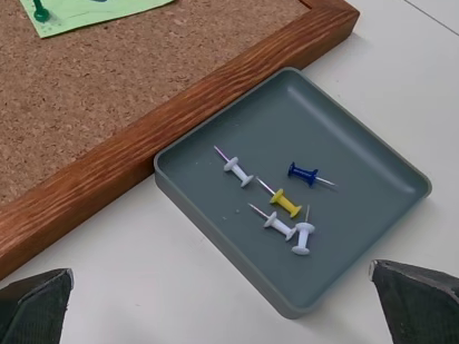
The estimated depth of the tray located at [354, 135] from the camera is 21 centimeters.
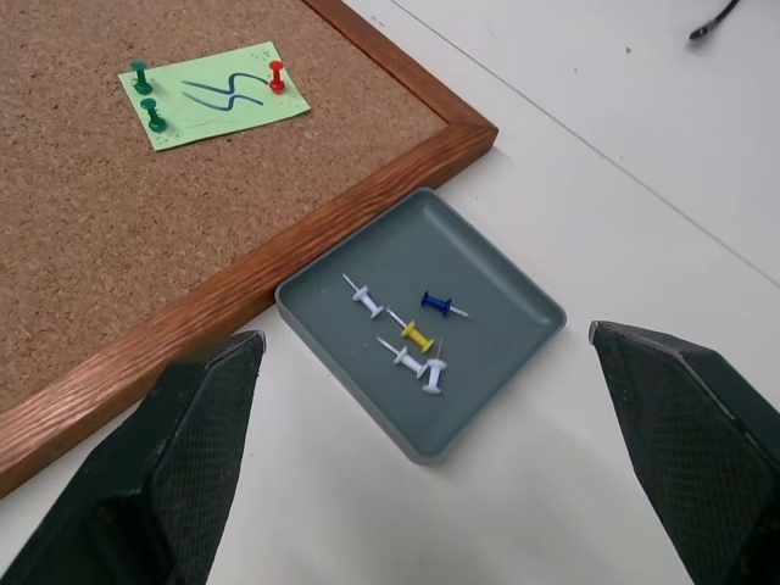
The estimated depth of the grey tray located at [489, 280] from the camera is 22 centimeters.
